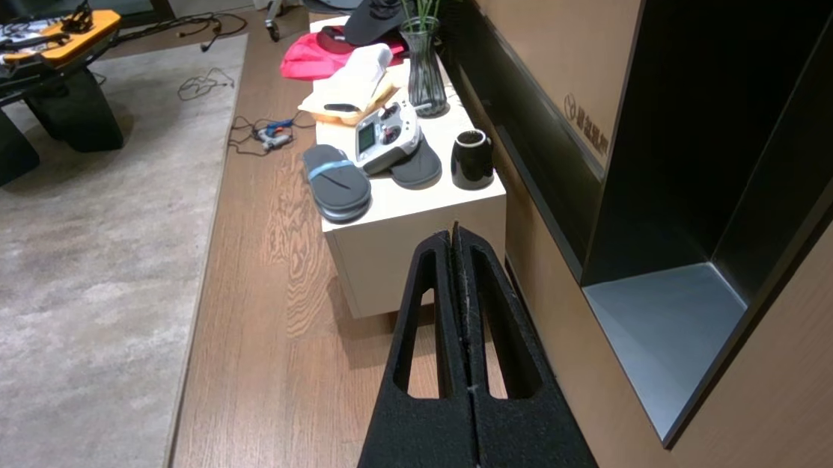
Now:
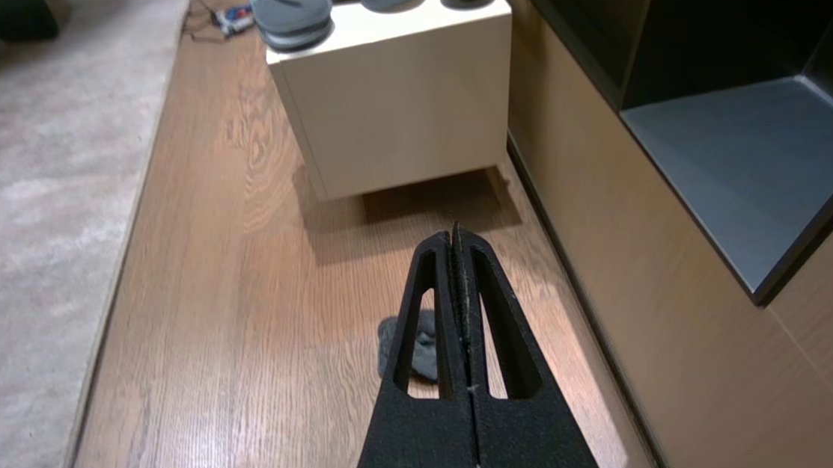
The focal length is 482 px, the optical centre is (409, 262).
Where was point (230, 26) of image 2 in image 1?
[270, 142]
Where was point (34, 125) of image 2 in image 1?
[106, 231]
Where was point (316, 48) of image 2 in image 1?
[359, 220]
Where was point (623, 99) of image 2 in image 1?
[584, 276]
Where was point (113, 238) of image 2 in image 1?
[179, 339]
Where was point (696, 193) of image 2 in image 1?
[631, 358]
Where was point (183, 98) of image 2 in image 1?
[232, 209]
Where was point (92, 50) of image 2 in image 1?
[152, 160]
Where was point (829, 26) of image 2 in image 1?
[726, 230]
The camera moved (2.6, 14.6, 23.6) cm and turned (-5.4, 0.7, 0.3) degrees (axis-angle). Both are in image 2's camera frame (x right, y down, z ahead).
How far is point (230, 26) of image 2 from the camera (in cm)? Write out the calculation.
Same point in image 1: (270, 142)
Lens distortion: small
Corrected for the turn = (270, 142) rotated by (5.4, -0.7, -0.3) degrees = (259, 93)
Parallax in y = 93 − 26 = 67 px
Pixels from centre = 93 − 262 = -169 px
Depth = (focal length × move down − pixels from centre × move ahead) ÷ parallax = (482 × 14.6 − (-169) × 23.6) ÷ 67 = (7037.2 − (-3988.4)) ÷ 67 = 11025.6 ÷ 67 = 164.6 cm
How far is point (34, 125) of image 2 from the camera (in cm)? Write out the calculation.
Same point in image 1: (106, 231)
Lens distortion: small
Corrected for the turn = (106, 231) rotated by (5.4, -0.7, -0.3) degrees = (94, 186)
Parallax in y = 186 − 125 = 61 px
Pixels from centre = 186 − 262 = -76 px
Depth = (focal length × move down − pixels from centre × move ahead) ÷ parallax = (482 × 14.6 − (-76) × 23.6) ÷ 61 = (7037.2 − (-1793.6)) ÷ 61 = 8830.8 ÷ 61 = 144.8 cm
